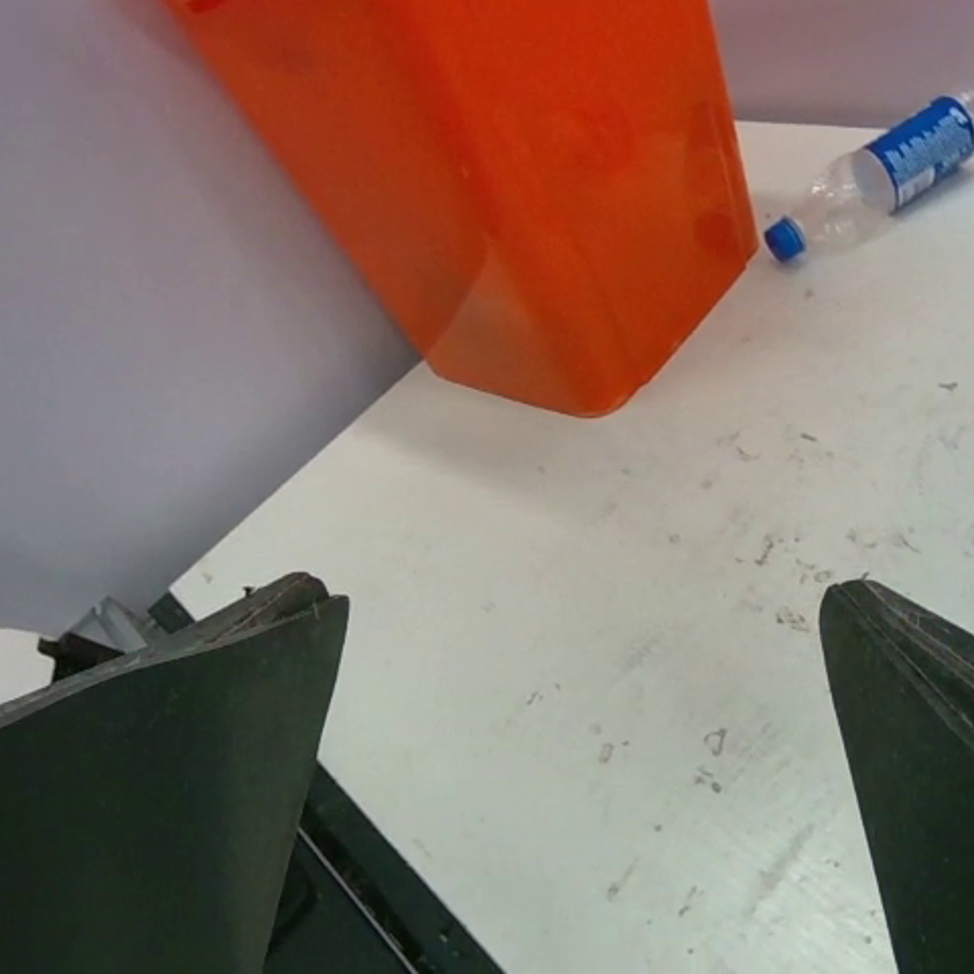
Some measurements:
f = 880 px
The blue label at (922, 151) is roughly 5.3 cm across.
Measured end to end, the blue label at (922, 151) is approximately 7.5 cm.
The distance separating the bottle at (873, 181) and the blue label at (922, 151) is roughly 4.0 cm.
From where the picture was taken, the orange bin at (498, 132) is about 49.3 cm away.
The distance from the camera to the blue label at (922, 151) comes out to 65.9 cm.
